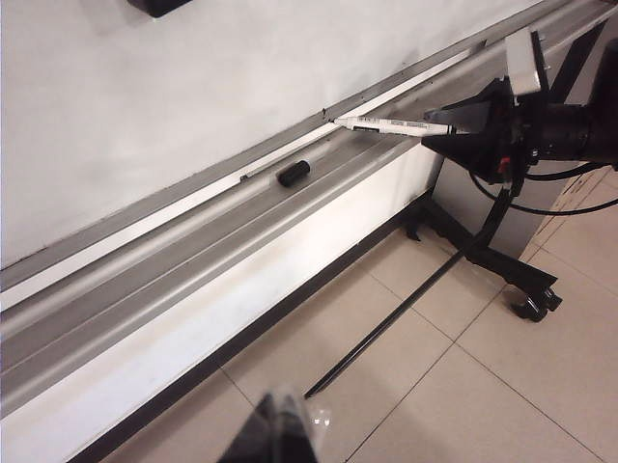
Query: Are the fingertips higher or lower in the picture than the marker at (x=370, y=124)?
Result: lower
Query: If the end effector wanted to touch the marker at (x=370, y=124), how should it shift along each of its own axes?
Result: right: 64 millimetres, down: 51 millimetres and forward: 419 millimetres
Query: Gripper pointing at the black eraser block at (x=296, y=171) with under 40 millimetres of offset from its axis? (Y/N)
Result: N
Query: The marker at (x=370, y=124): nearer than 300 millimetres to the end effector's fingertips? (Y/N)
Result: N
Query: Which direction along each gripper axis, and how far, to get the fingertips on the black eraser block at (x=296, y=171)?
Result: left: 14 millimetres, down: 78 millimetres and forward: 346 millimetres
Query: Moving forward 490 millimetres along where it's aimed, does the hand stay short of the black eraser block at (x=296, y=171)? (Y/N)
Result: N
